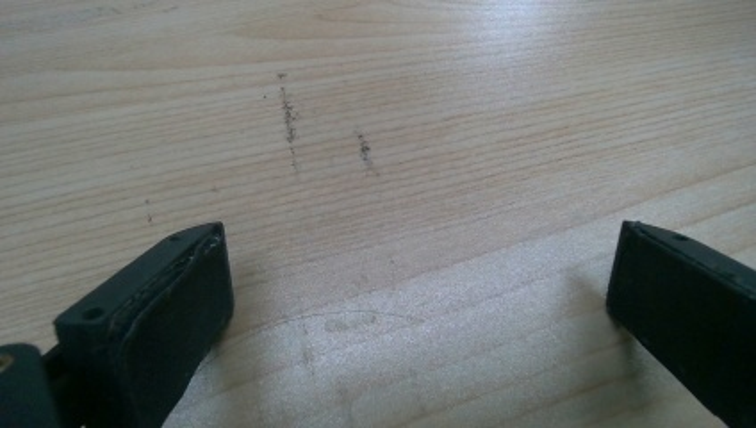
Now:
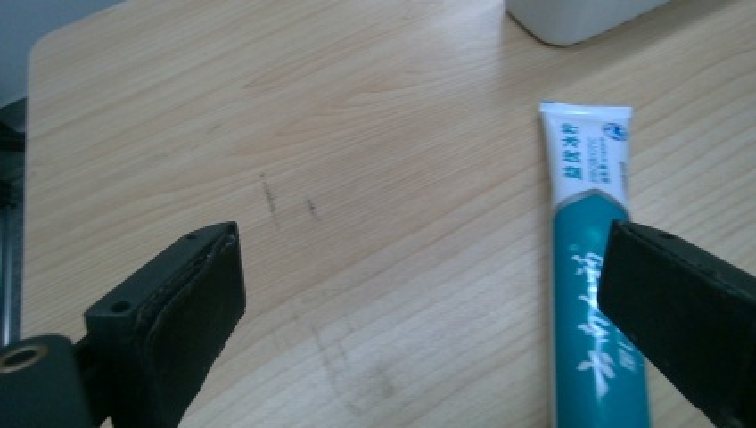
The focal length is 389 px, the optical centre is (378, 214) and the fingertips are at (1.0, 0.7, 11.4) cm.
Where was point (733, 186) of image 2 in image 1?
out of view
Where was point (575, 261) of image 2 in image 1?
out of view
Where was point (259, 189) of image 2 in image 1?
[272, 98]
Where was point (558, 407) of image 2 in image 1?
out of view
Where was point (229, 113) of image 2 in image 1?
out of view
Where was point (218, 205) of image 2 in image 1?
[193, 110]
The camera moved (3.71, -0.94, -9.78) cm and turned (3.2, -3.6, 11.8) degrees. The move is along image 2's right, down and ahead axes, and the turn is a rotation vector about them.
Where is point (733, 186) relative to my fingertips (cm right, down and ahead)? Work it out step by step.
Match in image 1: out of view, so can't triangulate
Estimated depth ≈ 18.4 cm
Right of the camera ≈ 17.0 cm
Down from the camera ≈ -1.3 cm
From the fingertips = (right, down, depth) - fingertips = (17.0, -1.3, 18.4) - (1.0, 0.7, 11.4) = (16.0, -2.0, 7.0) cm
Would the fingertips close on that exact spot? no
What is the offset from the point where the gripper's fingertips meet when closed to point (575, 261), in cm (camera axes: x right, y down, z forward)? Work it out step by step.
Match in image 1: out of view, so can't triangulate
Estimated depth ≈ 15.7 cm
Right of the camera = (x - centre x) × depth / focal length = (575 - 378) × 15.7 / 389 = 8.0 cm
Down from the camera = (y - centre y) × depth / focal length = (261 - 214) × 15.7 / 389 = 1.9 cm
From the fingertips = (right, down, depth) - fingertips = (8.0, 1.9, 15.7) - (1.0, 0.7, 11.4) = (7.0, 1.2, 4.3) cm
Would the fingertips close on that exact spot? no
